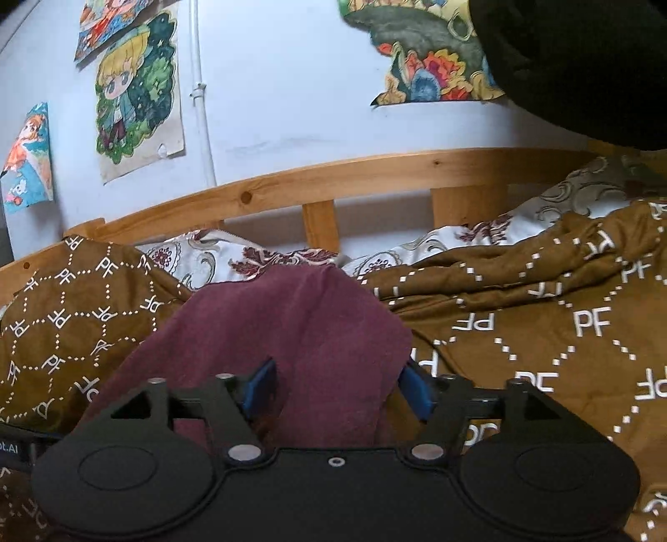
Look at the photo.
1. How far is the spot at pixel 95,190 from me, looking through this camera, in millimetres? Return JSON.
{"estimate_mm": 552}
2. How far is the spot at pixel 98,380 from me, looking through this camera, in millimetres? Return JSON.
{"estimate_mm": 225}
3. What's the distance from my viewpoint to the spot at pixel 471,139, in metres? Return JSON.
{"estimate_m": 0.436}
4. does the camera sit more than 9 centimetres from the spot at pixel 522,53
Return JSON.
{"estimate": true}
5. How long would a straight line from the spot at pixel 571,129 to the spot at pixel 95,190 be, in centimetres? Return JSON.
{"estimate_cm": 88.1}
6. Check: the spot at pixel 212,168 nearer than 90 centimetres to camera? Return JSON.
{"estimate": true}
